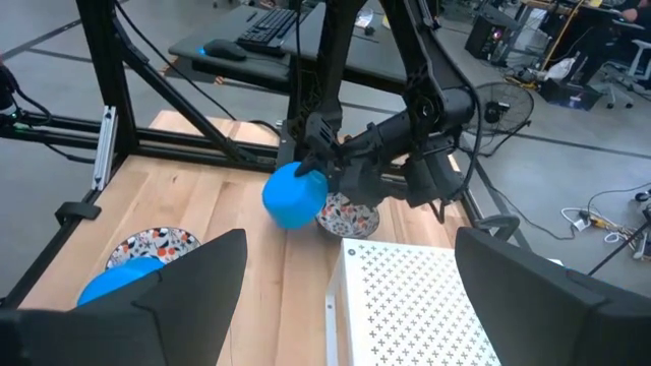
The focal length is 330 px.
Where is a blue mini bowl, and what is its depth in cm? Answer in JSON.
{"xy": [295, 194], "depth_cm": 51.8}
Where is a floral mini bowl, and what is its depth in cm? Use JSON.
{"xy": [161, 243], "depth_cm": 48.8}
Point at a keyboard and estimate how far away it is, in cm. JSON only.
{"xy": [260, 39], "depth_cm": 102.2}
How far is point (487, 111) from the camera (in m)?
2.577
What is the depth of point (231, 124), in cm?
81.5
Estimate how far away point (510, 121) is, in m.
2.656
